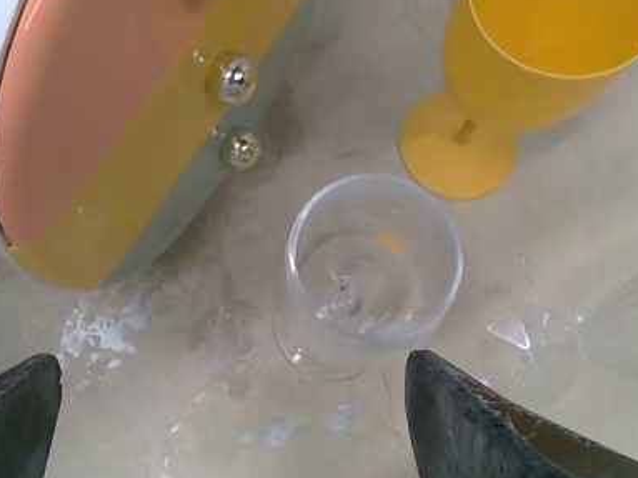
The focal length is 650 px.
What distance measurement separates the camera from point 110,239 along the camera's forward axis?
0.887ft

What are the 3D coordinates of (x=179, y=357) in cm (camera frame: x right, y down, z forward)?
(-8.4, 7.1, 38.0)

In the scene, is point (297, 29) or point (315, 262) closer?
point (315, 262)

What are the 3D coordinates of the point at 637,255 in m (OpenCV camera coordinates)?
(0.196, 0.011, 0.415)

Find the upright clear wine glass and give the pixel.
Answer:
[372,268]

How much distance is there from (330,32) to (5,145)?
300mm

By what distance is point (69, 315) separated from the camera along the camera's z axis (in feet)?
1.250

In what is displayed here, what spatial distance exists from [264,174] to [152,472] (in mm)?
192

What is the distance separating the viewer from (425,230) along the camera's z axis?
0.233 m

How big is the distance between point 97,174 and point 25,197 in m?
0.036

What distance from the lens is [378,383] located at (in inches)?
15.15

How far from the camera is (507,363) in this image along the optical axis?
1.289 feet

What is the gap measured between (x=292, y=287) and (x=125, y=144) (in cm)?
8.3

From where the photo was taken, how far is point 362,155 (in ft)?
1.378

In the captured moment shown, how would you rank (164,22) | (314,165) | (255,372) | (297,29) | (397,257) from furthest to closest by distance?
1. (314,165)
2. (255,372)
3. (297,29)
4. (397,257)
5. (164,22)

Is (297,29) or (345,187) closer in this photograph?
(345,187)

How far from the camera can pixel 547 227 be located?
41.6 cm

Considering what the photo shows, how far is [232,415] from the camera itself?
374mm
